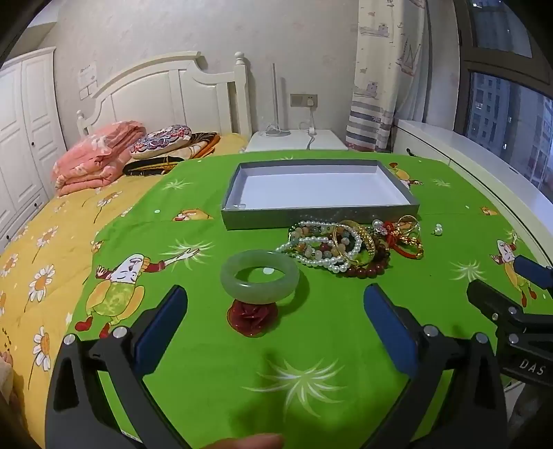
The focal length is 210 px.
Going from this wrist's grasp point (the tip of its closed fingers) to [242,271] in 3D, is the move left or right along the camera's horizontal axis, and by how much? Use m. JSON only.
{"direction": "left", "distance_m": 0.038}

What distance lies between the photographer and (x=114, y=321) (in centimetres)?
17.9

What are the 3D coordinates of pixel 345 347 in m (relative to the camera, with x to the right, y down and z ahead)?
(0.062, 0.107, 0.161)

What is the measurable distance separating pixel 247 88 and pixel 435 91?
1084mm

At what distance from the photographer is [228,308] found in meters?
0.202

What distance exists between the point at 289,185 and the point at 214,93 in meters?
1.157

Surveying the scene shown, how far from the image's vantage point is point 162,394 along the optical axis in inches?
4.97

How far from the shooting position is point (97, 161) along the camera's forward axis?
0.871 metres

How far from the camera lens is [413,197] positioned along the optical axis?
284 mm

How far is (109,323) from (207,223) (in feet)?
0.669

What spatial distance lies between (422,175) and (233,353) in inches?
20.67

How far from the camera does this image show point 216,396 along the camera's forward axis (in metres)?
0.132

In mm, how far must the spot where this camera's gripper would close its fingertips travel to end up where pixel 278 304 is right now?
84

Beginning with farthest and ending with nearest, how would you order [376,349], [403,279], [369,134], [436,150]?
[369,134] → [436,150] → [403,279] → [376,349]

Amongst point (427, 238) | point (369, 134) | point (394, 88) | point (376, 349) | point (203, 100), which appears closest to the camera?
point (376, 349)

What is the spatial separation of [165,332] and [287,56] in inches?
57.04

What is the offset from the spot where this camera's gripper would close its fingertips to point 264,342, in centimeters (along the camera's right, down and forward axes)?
(-1.0, 6.9, 4.2)

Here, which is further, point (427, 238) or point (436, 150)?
point (436, 150)

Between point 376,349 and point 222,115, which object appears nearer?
point 376,349

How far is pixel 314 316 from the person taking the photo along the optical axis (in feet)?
0.623

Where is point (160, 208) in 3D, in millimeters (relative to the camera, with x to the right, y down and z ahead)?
(-213, -34, 352)

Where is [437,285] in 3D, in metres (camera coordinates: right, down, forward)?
(0.195, 0.070, 0.196)

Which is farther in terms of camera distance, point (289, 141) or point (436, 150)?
point (289, 141)

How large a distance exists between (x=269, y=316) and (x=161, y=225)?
240 mm

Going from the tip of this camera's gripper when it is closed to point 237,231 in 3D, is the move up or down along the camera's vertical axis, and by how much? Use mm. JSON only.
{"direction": "up", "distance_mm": 29}

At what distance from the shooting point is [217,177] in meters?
0.436

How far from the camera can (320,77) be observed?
1.091 m
